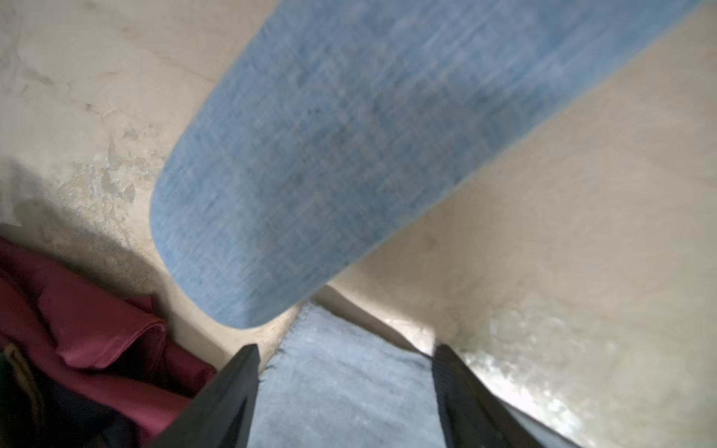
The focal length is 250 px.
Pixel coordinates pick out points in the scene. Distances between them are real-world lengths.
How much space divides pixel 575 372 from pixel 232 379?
0.109m

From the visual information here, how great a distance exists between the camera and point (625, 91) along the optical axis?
65mm

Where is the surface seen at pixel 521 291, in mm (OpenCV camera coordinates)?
(58, 23, 81)

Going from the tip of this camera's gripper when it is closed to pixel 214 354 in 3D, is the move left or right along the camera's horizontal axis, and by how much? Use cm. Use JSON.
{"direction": "left", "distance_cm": 6.5}

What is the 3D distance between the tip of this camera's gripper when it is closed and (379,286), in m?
0.030

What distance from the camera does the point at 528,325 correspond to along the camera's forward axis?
0.271ft

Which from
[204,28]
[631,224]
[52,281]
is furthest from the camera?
[52,281]

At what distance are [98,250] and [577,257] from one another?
21.7cm

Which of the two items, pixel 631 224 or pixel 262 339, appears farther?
pixel 262 339

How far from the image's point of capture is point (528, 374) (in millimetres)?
85

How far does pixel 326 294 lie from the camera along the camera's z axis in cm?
10.2

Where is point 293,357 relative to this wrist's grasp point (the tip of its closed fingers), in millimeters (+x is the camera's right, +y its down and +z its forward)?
(-22, 9, 19)

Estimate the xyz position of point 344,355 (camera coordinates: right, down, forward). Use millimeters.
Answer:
(0, 55, 105)

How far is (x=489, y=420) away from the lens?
0.060 m

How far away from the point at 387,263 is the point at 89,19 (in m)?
0.167

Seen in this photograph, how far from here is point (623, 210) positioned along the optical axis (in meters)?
0.070

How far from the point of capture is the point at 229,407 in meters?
0.072

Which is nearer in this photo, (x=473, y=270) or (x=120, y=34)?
(x=473, y=270)

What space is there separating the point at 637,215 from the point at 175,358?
19.2 cm

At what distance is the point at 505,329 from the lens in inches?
3.34

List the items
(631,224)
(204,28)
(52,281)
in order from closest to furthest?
(631,224), (204,28), (52,281)

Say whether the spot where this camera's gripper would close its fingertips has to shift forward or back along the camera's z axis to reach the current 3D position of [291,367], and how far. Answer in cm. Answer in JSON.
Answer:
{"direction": "forward", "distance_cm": 2.1}

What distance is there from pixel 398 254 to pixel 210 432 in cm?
7.1

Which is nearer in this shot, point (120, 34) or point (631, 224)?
point (631, 224)

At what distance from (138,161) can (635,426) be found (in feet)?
0.697

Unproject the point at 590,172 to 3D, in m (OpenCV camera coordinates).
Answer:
(0.070, -0.012, 0.071)

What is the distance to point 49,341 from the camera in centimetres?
11.3
